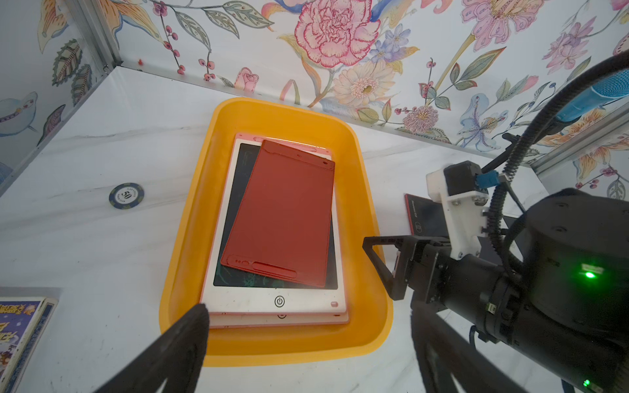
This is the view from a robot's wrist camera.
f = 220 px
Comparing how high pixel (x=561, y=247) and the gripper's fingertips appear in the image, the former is higher.
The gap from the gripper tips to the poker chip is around 33.9 cm.
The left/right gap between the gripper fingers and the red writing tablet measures 4.4 cm to the left.
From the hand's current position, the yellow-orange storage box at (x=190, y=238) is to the left.
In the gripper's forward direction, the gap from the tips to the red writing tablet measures 22.2 cm.
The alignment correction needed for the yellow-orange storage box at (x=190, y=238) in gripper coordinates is 13.3 cm to the left and 6.5 cm down.
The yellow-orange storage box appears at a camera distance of 24.3 cm.
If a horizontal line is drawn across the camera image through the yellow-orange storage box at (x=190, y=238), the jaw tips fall below it.
